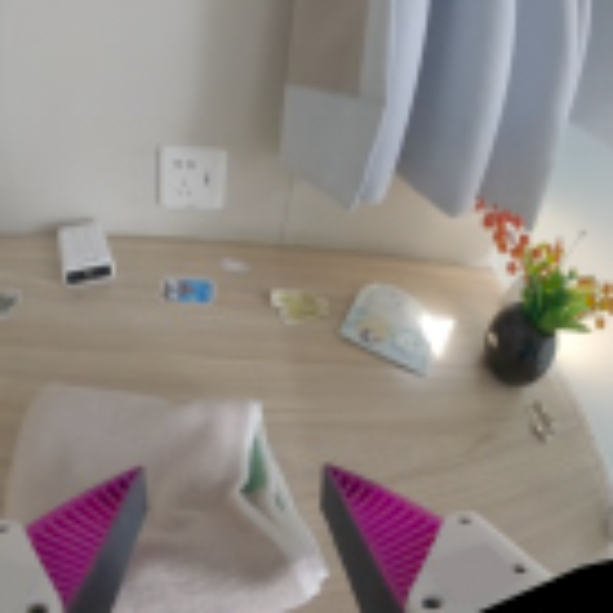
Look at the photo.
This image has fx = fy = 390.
the dark pot at pixel 521,344 depth (from camera): 420 millimetres.
camera range to the spot at pixel 513,455: 367 millimetres.
estimated depth of the small white box at pixel 86,255: 422 millimetres.
depth reading for the spot at pixel 308,322: 458 millimetres.
farther target (the spot at pixel 481,46, the spot at pixel 28,544): The spot at pixel 481,46.
the spot at pixel 242,233 compared to the spot at pixel 326,441, nearer: The spot at pixel 326,441.
the spot at pixel 526,171 range from camera: 415 millimetres.
